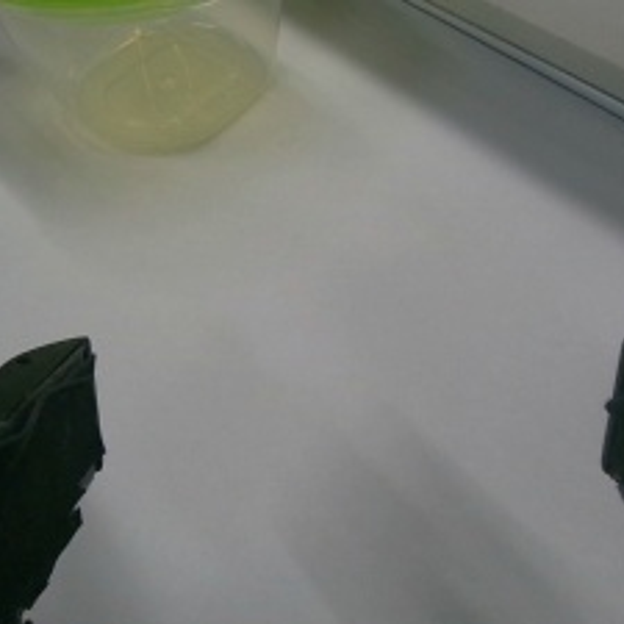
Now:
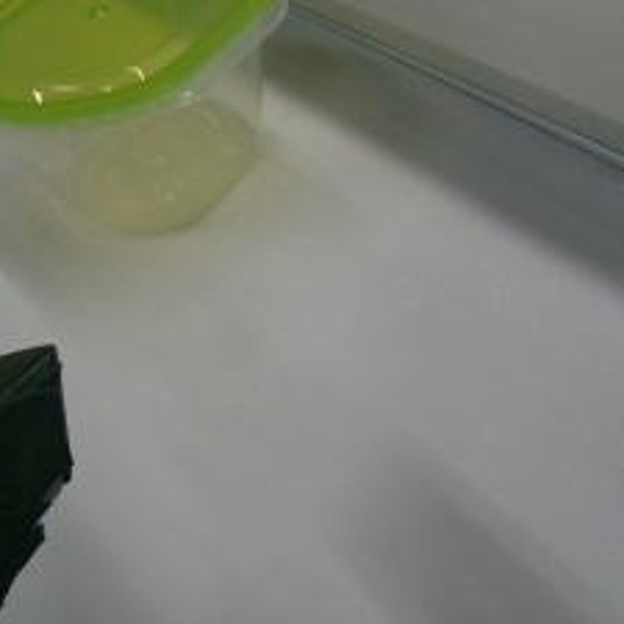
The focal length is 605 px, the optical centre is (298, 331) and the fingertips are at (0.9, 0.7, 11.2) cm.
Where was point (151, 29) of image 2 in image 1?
out of view
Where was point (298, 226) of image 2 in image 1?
[307, 156]
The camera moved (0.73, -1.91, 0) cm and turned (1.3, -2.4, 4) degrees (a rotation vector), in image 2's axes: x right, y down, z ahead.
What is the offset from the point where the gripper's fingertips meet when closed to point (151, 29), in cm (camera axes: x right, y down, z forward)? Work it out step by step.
Match in image 1: out of view, so can't triangulate
Depth ≈ 16.8 cm
Right of the camera = (x − centre x) × depth ÷ focal length = (151 − 298) × 16.8 ÷ 605 = -4.1 cm
Down from the camera = (y − centre y) × depth ÷ focal length = (29 − 331) × 16.8 ÷ 605 = -8.4 cm
From the fingertips = (right, down, depth) − fingertips = (-4.1, -8.4, 16.8) − (0.9, 0.7, 11.2) = (-5.0, -9.1, 5.6) cm
Between the fingers? no
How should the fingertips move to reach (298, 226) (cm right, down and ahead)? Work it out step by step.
Match in image 1: (307, 156)
Lens distortion: small
With the camera's turn undone = (307, 156) rotated by (-1.3, 2.4, -4) degrees = (321, 170)
Shift in y = 170 − 226 = -56 px
Pixels from centre = 170 − 331 = -161 px
Depth = (focal length × move down − pixels from centre × move ahead) ÷ shift = (605 × (-1.91) − (-161) × 0) ÷ (-56) = (-1155.55 − 0) ÷ (-56) = -1155.55 ÷ (-56) = 20.6 cm
Right of the camera = (x − centre x) × depth ÷ focal length = (298 − 298) × 20.6 ÷ 605 = 0.0 cm
Down from the camera = (y − centre y) × depth ÷ focal length = (226 − 331) × 20.6 ÷ 605 = -3.6 cm
From the fingertips = (right, down, depth) − fingertips = (0.0, -3.6, 20.6) − (0.9, 0.7, 11.2) = (-0.9, -4.3, 9.4) cm
Between the fingers? no
